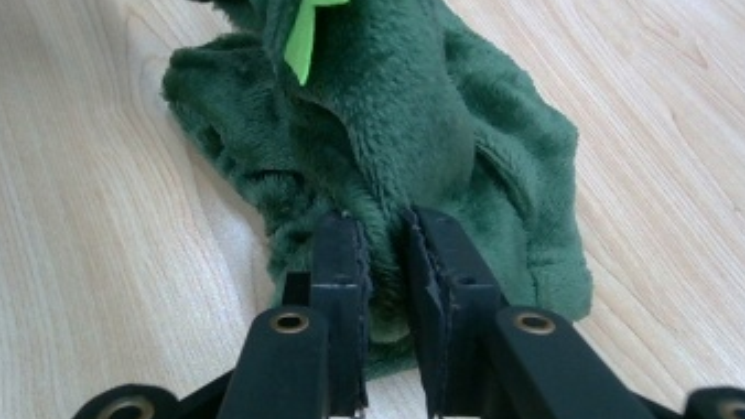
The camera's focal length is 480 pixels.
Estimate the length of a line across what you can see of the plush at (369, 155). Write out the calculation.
Physical size ≈ 10.5 cm
Edges: (262, 218), (520, 69)
Size in pixels = √((520 − 262)² + (218 − 69)²) = 298 px
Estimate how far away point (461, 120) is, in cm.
11.1
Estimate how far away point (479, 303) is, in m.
0.073
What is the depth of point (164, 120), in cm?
19.7
